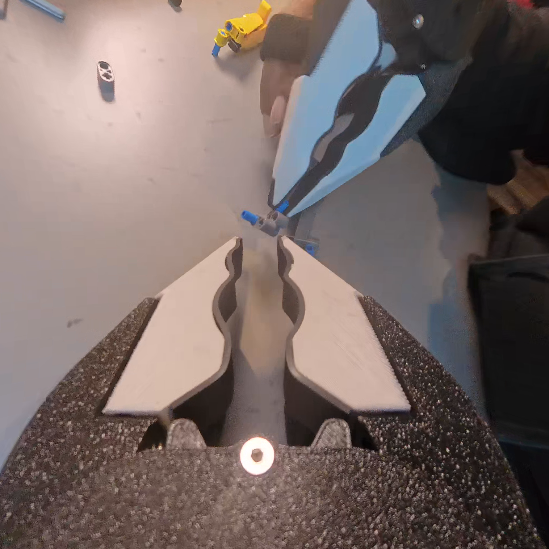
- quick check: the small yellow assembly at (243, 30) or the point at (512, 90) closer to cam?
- the small yellow assembly at (243, 30)
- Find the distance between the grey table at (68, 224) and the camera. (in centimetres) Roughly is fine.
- approx. 14 centimetres
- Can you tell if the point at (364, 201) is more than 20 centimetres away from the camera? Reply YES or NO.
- YES
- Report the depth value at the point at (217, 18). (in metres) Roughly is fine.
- approx. 0.24 metres
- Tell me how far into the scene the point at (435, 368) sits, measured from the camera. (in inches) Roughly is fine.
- approx. 3 inches
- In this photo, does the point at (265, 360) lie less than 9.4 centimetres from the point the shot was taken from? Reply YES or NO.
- NO
